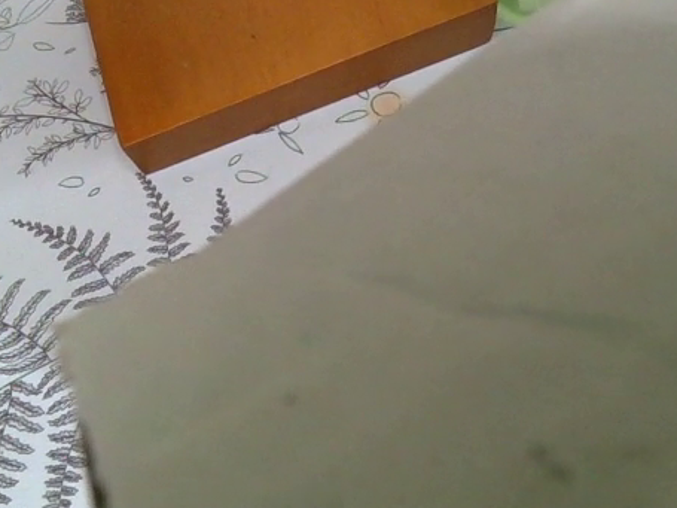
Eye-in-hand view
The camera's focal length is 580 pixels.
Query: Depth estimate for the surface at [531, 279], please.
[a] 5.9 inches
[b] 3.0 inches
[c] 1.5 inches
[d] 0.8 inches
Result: [a] 5.9 inches
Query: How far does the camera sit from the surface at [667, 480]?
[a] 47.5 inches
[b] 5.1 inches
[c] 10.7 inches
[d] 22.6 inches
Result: [b] 5.1 inches
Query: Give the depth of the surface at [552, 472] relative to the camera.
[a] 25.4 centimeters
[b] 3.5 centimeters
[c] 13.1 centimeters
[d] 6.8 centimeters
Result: [c] 13.1 centimeters
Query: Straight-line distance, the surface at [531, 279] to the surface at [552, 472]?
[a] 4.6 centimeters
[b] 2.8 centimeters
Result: [a] 4.6 centimeters
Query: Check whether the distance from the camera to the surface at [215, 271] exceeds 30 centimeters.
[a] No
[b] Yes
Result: [a] No
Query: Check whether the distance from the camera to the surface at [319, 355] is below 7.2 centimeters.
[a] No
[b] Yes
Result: [a] No
